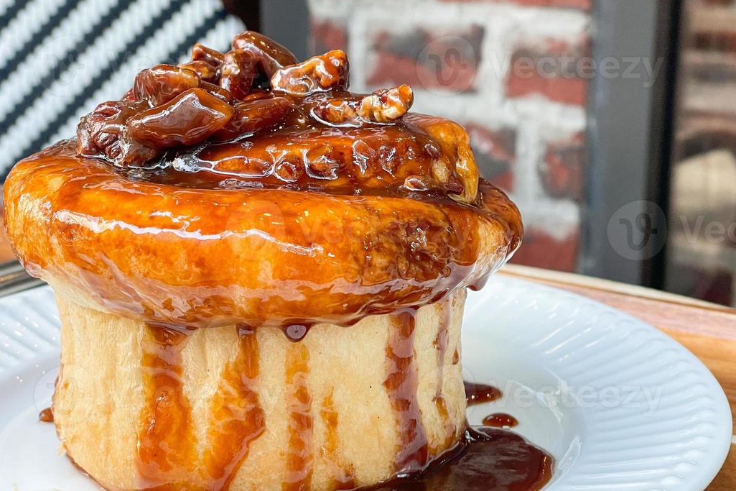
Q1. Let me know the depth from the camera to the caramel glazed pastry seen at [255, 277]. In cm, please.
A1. 27

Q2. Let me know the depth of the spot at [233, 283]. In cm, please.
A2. 27

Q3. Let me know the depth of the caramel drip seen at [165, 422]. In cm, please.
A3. 29

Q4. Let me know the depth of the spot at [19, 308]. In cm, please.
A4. 36

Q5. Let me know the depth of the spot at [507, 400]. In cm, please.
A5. 34

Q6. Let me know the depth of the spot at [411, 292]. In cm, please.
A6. 29

